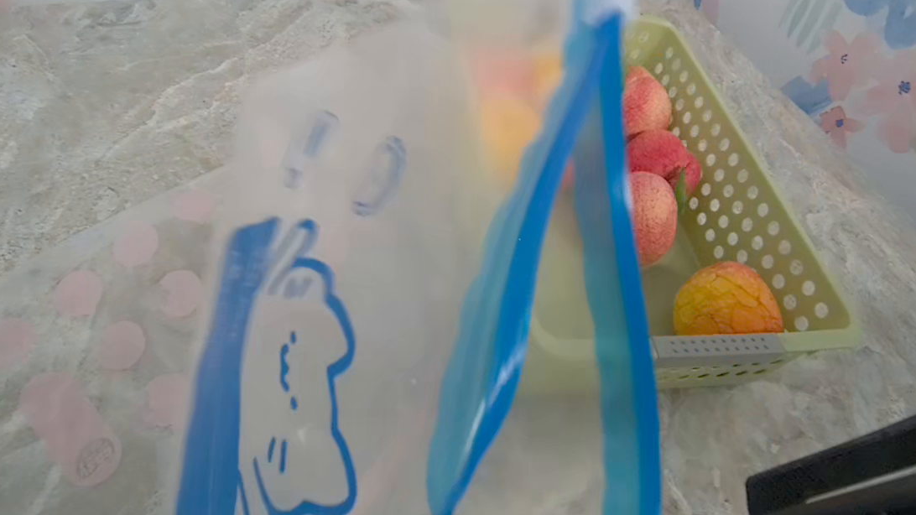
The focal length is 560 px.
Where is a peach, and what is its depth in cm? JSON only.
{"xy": [655, 215], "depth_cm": 37.3}
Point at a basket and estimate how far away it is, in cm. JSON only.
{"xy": [739, 222], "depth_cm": 40.6}
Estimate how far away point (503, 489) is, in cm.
30.5
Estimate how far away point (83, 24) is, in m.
0.433
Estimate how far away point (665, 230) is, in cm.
37.6
